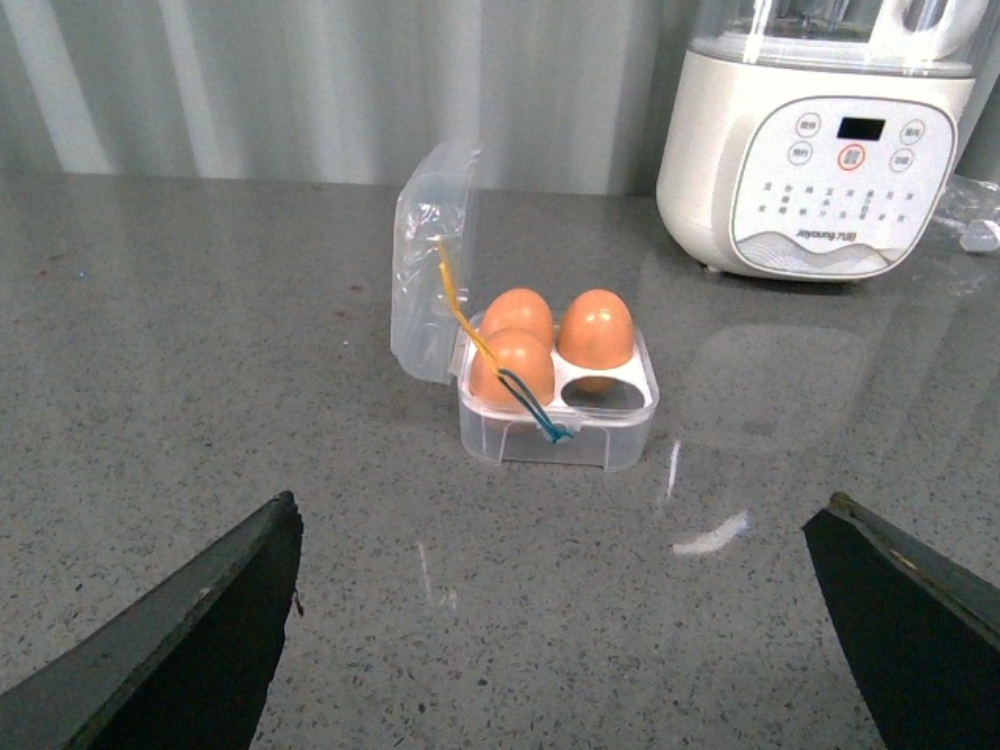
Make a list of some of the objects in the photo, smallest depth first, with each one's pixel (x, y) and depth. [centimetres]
1. yellow and blue string: [511, 382]; 28.6 cm
2. brown egg: [517, 350]; 29.0 cm
3. clear plastic egg carton: [610, 428]; 29.3 cm
4. brown egg: [597, 330]; 31.8 cm
5. brown egg: [524, 308]; 33.1 cm
6. white kitchen appliance: [808, 139]; 43.5 cm

